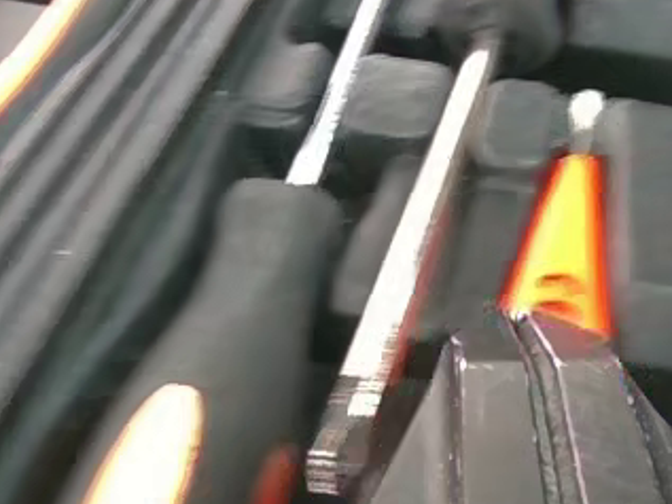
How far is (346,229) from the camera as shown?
0.124 meters

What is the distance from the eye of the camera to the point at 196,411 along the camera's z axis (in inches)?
3.71

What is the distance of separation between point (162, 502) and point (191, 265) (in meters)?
0.038

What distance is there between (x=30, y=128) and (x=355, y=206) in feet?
0.154

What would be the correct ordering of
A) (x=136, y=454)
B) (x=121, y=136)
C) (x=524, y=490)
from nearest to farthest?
1. (x=524, y=490)
2. (x=136, y=454)
3. (x=121, y=136)

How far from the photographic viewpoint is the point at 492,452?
73 millimetres

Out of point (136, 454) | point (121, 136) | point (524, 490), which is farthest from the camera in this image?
point (121, 136)

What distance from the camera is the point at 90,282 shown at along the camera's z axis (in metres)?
0.109

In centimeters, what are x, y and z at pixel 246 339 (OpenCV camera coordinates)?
(-1.0, 1.1, 10.3)

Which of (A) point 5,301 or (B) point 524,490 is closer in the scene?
(B) point 524,490

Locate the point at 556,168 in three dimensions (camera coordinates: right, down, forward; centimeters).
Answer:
(3.4, -1.3, 12.7)

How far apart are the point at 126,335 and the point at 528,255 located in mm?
54

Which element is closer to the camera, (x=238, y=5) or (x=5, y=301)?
(x=5, y=301)

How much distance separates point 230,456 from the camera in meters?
0.092

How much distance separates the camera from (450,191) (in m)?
0.122

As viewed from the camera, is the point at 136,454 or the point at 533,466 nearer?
the point at 533,466

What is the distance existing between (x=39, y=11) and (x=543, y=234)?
0.104m

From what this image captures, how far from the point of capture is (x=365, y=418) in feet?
0.316

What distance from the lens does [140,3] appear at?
0.148 metres

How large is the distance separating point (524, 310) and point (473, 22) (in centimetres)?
6.6

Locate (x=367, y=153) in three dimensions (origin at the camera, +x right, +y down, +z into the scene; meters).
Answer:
(0.005, -0.015, 0.133)

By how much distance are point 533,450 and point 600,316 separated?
0.039m

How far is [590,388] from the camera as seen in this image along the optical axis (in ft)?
0.300
